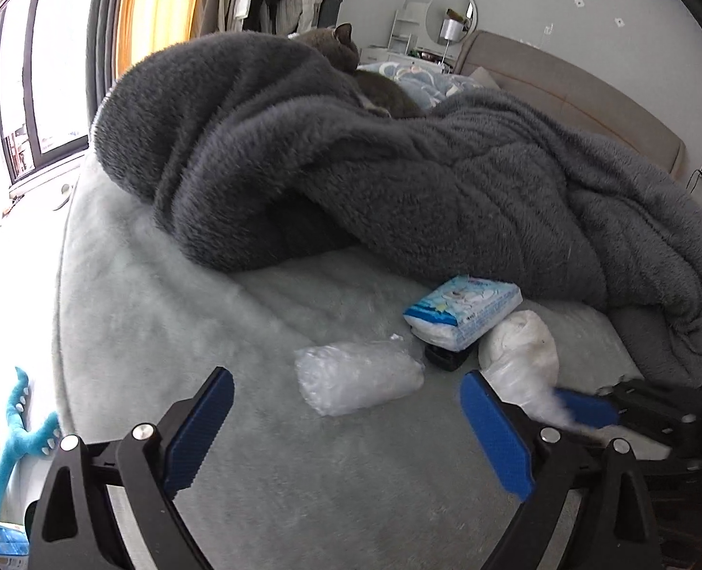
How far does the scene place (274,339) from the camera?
16.7 centimetres

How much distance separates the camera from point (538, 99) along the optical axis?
1170mm

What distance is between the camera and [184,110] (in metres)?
0.160

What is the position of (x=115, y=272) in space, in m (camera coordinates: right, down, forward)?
(-0.181, -0.010, 0.175)

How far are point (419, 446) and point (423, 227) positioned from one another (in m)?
0.135

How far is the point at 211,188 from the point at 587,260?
35.4 cm

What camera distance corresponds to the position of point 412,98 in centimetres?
47.6

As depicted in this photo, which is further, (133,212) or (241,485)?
(133,212)

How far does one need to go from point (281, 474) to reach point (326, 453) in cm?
2.5

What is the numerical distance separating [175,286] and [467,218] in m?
0.220

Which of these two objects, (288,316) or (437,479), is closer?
(437,479)

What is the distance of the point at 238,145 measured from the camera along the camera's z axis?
14.2cm

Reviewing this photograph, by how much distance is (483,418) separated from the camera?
9.0 cm

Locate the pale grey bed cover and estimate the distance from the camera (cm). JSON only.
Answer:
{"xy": [166, 317], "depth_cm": 15.9}

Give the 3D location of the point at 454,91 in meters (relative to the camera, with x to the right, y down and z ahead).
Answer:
(0.264, -0.492, 0.602)

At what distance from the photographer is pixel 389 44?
1779mm

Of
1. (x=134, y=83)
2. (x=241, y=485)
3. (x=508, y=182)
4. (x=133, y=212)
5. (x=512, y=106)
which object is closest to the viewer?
(x=241, y=485)

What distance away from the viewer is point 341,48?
0.376 m
